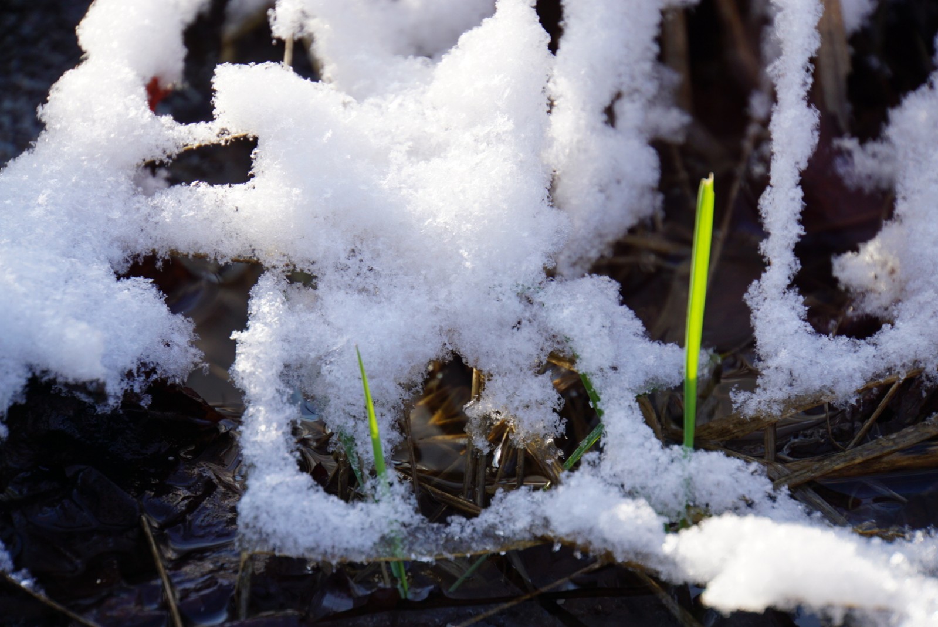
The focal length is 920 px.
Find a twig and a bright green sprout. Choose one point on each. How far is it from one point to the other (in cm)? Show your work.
Twig: at (796, 406), depth ≈ 24.0 cm
Bright green sprout: at (697, 305), depth ≈ 19.7 cm
Offset in the image plane ≈ 4.5 cm
Depth offset = 24.0 - 19.7 = 4.3 cm
Distance = √(offset in the image plane² + depth offset²) = √(4.5² + 4.3²) = 6.2 cm
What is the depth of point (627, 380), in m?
0.24
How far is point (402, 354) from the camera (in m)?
0.23
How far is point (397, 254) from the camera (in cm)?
23.9
